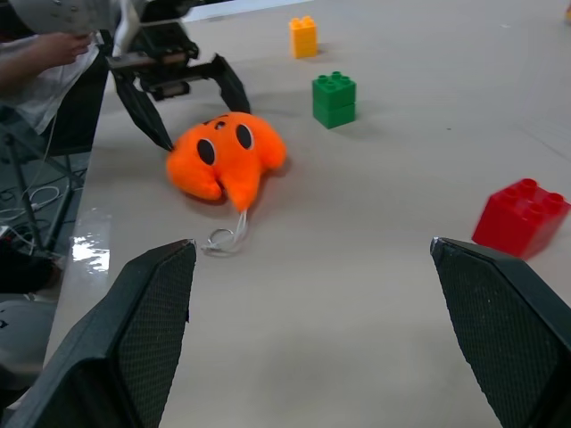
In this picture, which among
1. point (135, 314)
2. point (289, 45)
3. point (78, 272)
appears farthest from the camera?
point (289, 45)

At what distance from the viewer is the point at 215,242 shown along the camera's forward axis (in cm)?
24.2

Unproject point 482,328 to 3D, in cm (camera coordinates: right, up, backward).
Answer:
(4.4, -2.5, -7.7)

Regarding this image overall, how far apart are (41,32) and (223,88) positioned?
0.546 ft

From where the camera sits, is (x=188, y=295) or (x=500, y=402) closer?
(x=500, y=402)

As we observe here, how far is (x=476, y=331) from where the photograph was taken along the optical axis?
0.080 meters

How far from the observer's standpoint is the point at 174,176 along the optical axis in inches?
10.50

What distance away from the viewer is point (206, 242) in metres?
0.242

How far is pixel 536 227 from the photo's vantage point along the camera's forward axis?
0.618 ft

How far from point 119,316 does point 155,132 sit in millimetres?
251

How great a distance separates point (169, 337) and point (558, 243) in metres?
0.236

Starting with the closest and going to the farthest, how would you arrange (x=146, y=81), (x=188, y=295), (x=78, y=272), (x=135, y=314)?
(x=135, y=314) → (x=188, y=295) → (x=78, y=272) → (x=146, y=81)

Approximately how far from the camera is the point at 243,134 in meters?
0.266

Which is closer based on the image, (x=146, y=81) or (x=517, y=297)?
(x=517, y=297)

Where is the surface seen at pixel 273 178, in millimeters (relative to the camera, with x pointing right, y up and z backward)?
(-6, 29, -287)

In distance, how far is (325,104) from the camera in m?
0.325

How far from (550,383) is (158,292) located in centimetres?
7.3

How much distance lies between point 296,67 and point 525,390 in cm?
44.5

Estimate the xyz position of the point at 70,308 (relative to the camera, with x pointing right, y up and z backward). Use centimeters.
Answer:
(-13.2, -5.9, -21.9)

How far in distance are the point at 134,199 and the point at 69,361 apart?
9.80 inches

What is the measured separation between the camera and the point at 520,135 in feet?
0.984

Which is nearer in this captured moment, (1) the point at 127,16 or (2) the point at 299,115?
(1) the point at 127,16

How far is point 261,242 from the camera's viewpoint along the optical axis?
0.238 meters
